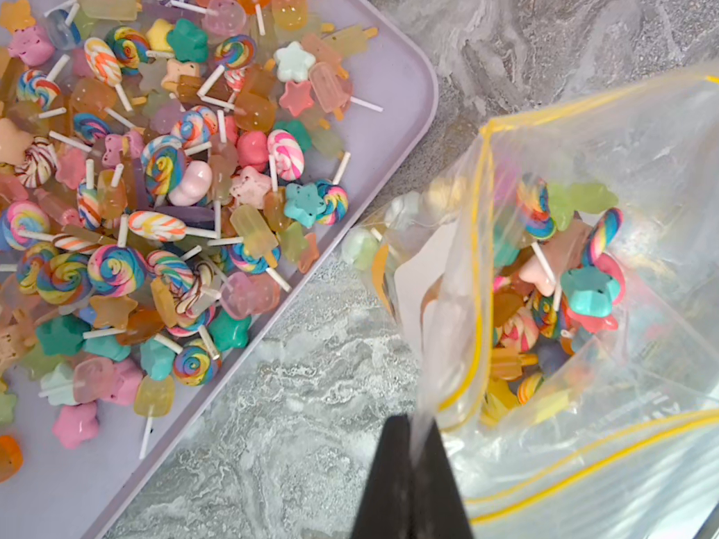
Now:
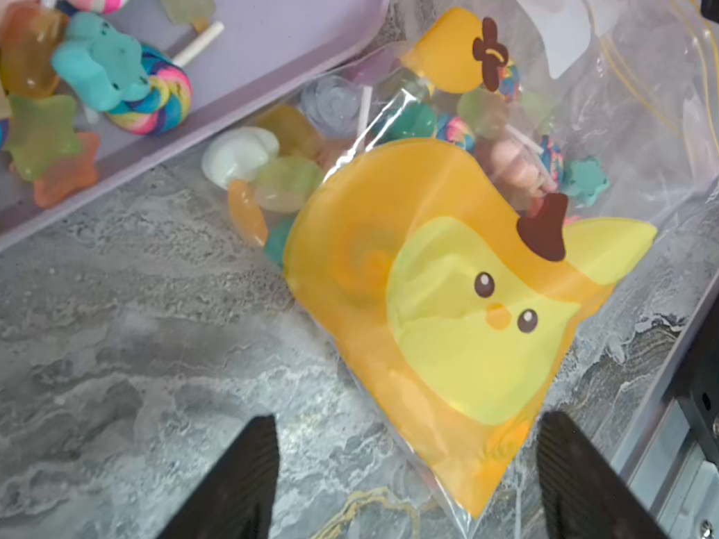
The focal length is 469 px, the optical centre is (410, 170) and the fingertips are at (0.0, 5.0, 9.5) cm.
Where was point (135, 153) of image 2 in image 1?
[332, 234]
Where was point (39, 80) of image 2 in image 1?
[283, 221]
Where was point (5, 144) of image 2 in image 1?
[281, 254]
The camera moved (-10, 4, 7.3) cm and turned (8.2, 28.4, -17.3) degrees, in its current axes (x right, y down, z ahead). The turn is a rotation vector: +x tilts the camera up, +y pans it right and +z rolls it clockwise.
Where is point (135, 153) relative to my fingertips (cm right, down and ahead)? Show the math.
In image 1: (332, 234)
Lens distortion: small
Without the rotation = (332, 234) rotated by (-8.2, -28.4, 17.3) degrees = (7, 254)
Shift in x = 7 - 135 = -128 px
Pixels from centre = 7 - 410 = -403 px
Depth = (focal length * move right - pixels from centre * move ahead) / shift = (469 * (-10) - (-403) * 7.3) / (-128) = (-4690 - (-2941.9)) / (-128) = -1748.1 / (-128) = 13.7 cm
Right of the camera = (x - centre x) * depth / focal length = (135 - 410) * 13.7 / 469 = -8.0 cm
Down from the camera = (y - centre y) * depth / focal length = (153 - 170) * 13.7 / 469 = -0.5 cm
From the fingertips = (right, down, depth) - fingertips = (-8.0, -0.5, 13.7) - (0.0, 5.0, 9.5) = (-8.0, -5.5, 4.2) cm
Between the fingers? no
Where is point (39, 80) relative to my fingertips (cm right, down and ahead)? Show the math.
In image 1: (283, 221)
Lens distortion: small, but non-square pixels can throw off triangulation
Depth by eye ≈ 11.5 cm
Right of the camera = (x - centre x) * depth / focal length = (39 - 410) * 11.5 / 469 = -9.1 cm
Down from the camera = (y - centre y) * depth / focal length = (80 - 170) * 11.5 / 469 = -2.2 cm
From the fingertips = (right, down, depth) - fingertips = (-9.1, -2.2, 11.5) - (0.0, 5.0, 9.5) = (-9.1, -7.2, 2.0) cm
Between the fingers? no
